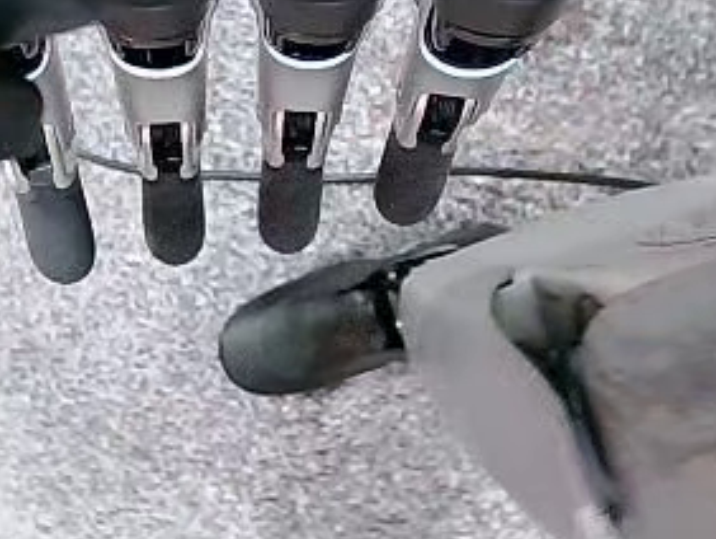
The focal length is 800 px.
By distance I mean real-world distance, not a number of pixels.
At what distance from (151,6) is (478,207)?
0.480 m

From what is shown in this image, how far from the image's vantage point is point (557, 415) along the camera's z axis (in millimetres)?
166

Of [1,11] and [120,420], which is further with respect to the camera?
[120,420]

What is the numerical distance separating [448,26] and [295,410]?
17.59 inches

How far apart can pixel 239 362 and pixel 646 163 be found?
27.8 cm

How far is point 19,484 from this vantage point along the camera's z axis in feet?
1.730

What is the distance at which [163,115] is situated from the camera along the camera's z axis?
0.469 ft

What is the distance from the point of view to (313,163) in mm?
166

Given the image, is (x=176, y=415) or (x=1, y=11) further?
(x=176, y=415)

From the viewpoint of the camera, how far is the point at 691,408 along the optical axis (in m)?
0.135

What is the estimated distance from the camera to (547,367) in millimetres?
173

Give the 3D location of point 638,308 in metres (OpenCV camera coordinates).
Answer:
(0.049, 0.008, 0.158)

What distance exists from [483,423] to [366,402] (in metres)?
0.346

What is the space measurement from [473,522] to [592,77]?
0.947 ft

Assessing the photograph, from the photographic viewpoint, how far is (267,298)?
527mm

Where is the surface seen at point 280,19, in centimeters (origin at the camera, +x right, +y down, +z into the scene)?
(-1.0, -3.0, 10.5)

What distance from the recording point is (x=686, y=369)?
13.9cm

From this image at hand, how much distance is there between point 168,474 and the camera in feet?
1.748

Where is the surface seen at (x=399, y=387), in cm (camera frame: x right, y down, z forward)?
(2.8, 7.9, 54.7)

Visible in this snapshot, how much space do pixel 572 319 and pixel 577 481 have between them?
0.033 metres
